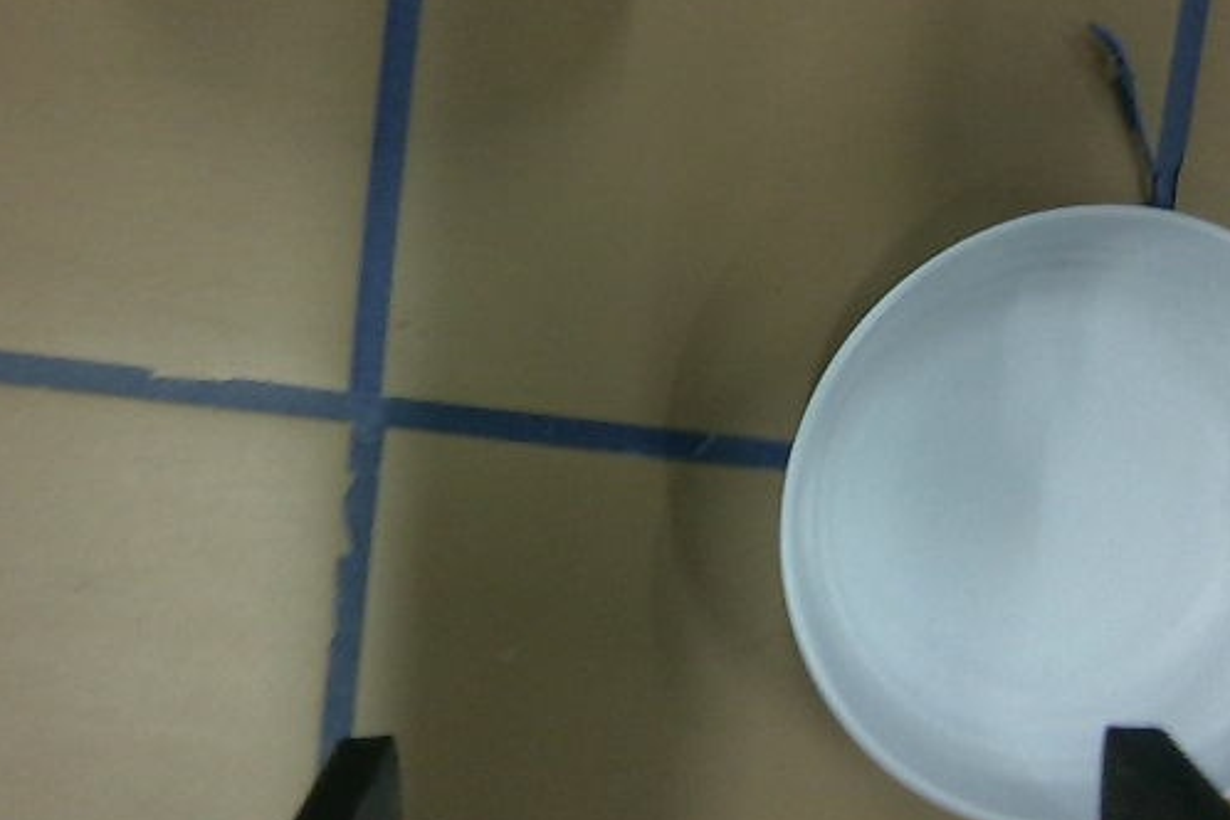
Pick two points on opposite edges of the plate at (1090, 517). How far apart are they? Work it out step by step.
Actual size ≈ 19.5 cm
Edges: (944, 806), (1207, 223)
Size in pixels = √((1207 − 944)² + (806 − 223)²) = 640 px
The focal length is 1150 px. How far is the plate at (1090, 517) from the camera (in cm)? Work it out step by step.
Distance = focal length × actual size ÷ size in pixels = 1150 × 19.5 ÷ 640 = 35.0 cm
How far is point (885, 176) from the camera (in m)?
0.361
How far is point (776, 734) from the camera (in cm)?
37.4
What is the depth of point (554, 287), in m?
0.354
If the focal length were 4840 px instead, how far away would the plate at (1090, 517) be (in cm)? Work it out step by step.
Distance = focal length × actual size ÷ size in pixels = 4840 × 19.5 ÷ 640 = 147.5 cm
